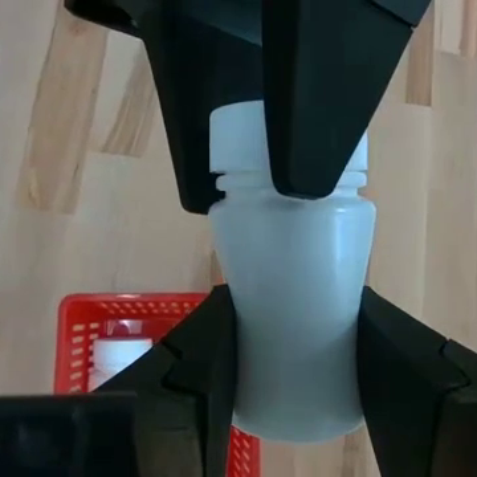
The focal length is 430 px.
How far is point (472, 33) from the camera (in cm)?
37.6
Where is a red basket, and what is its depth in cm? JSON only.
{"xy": [96, 316], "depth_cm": 26.6}
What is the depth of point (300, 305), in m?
0.09
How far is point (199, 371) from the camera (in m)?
0.06
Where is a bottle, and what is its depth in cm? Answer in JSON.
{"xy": [293, 243], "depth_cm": 8.7}
